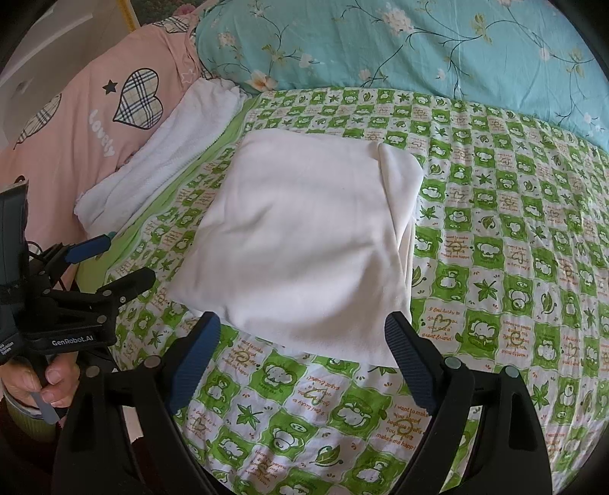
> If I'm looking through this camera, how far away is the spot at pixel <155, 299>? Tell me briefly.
Roughly 11.1 inches from the viewpoint.
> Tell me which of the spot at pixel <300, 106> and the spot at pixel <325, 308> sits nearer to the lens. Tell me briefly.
The spot at pixel <325, 308>, it seems.
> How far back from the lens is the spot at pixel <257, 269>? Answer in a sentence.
Its depth is about 8.1 inches.
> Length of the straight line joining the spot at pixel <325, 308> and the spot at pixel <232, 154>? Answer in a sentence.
I get 17.0 inches.
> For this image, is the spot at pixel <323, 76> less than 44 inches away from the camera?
yes
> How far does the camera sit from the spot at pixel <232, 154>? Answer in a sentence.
It's roughly 18.9 inches from the lens.
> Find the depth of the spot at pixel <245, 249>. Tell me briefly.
Approximately 8.6 inches.
